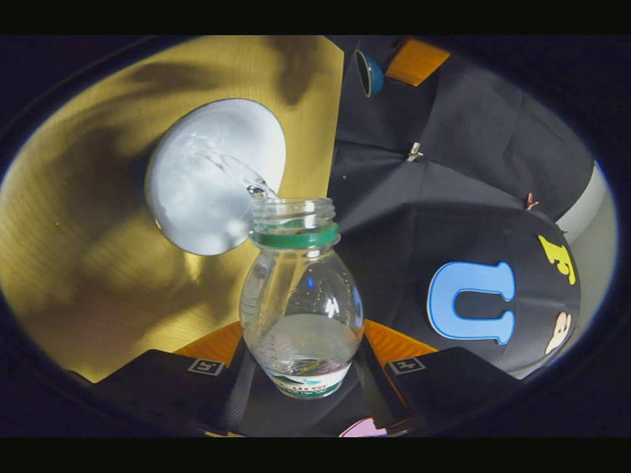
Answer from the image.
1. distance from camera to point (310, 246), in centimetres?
The depth is 8cm.
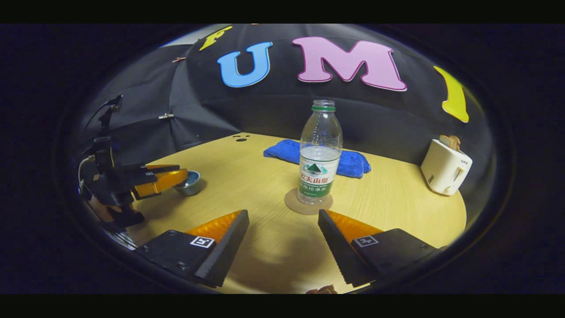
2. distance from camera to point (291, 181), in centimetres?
The depth is 33cm.
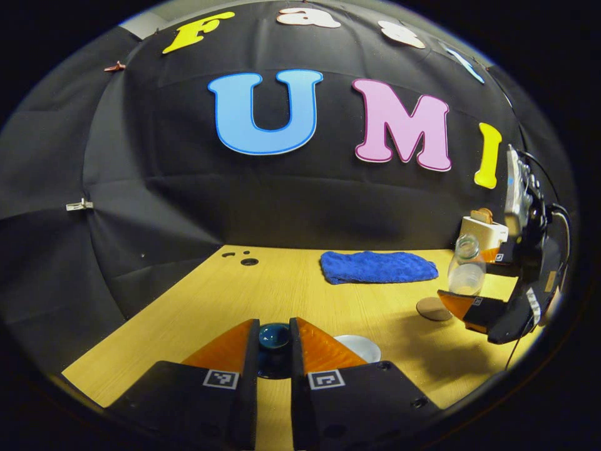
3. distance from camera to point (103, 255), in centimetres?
The depth is 41cm.
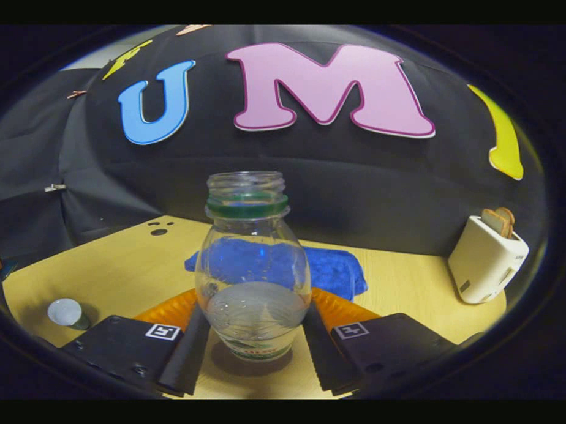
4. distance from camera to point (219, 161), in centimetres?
The depth is 39cm.
